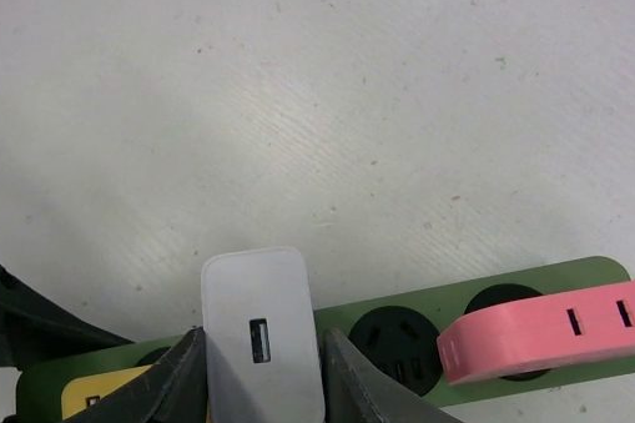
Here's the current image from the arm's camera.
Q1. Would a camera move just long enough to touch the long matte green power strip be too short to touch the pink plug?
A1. no

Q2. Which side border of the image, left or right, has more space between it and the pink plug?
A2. left

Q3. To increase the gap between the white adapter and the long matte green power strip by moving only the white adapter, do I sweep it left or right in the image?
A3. right

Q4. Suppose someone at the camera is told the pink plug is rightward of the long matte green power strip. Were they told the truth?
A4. yes

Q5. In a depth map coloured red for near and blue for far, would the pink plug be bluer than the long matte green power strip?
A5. no

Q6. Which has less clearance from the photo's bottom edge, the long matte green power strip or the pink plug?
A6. the long matte green power strip

